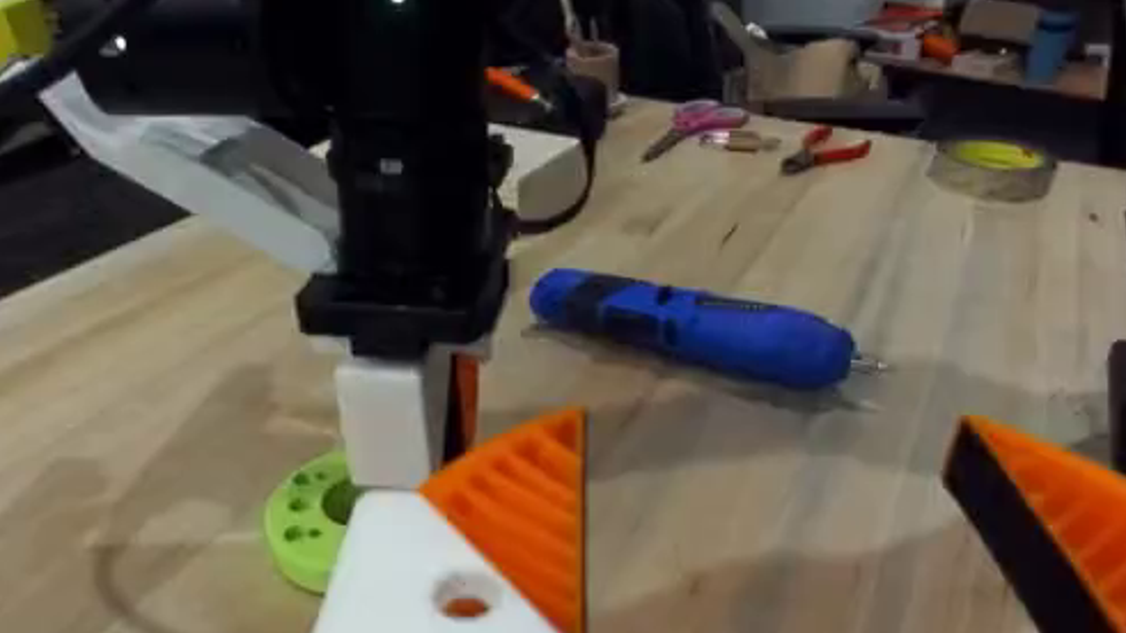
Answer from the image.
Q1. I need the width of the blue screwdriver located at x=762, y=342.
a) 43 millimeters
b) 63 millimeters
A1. a)

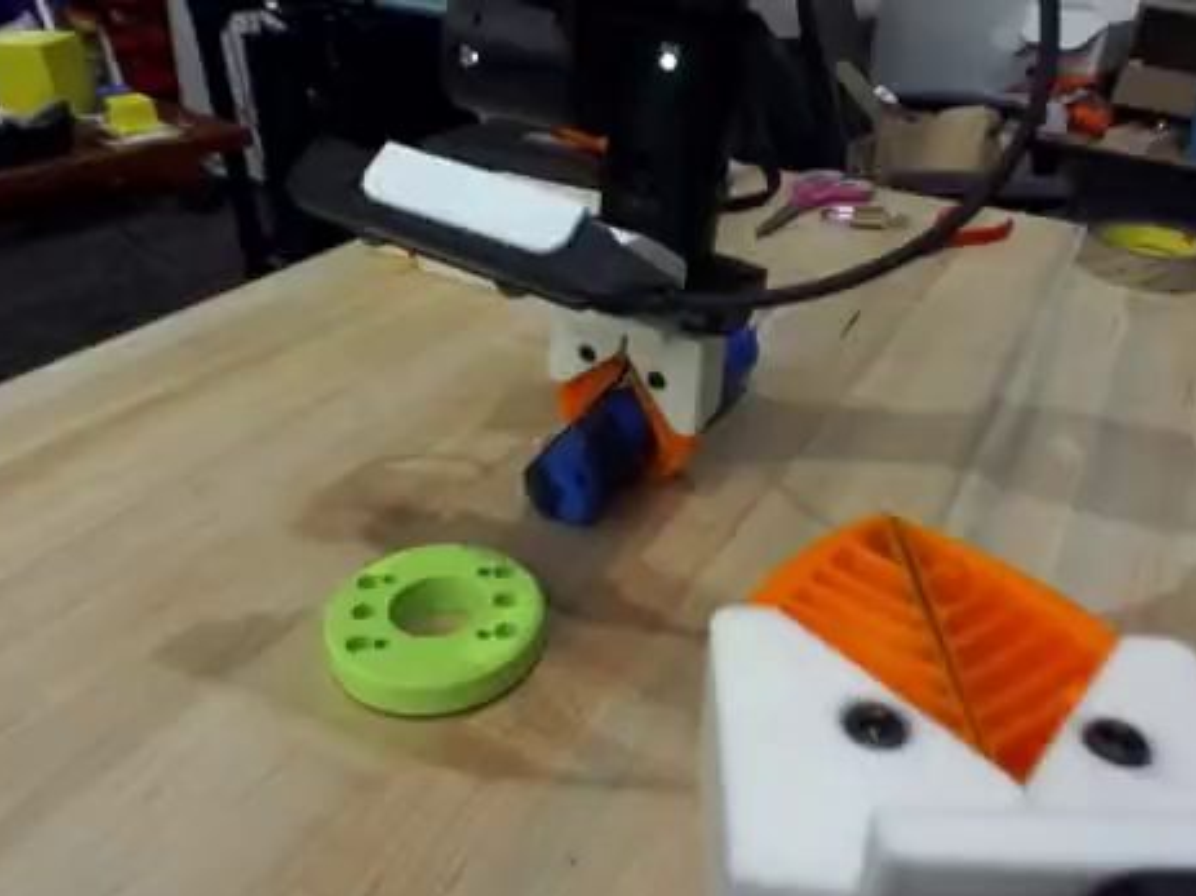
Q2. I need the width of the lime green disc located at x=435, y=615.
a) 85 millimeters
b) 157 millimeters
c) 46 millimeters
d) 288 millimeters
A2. a)

